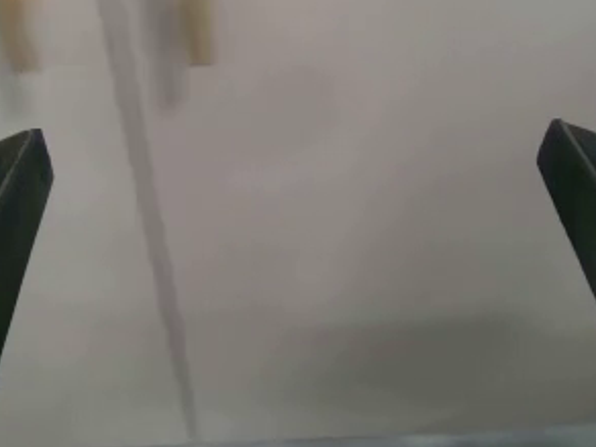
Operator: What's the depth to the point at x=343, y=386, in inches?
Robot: 22.4 in
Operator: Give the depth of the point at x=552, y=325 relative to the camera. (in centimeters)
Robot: 52.3 cm
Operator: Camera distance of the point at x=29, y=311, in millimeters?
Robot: 431 mm
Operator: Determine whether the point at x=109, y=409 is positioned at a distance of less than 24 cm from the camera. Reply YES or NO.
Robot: NO
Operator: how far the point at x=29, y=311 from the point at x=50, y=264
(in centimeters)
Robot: 5.6 cm
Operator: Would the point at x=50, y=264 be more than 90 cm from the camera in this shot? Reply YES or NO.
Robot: NO
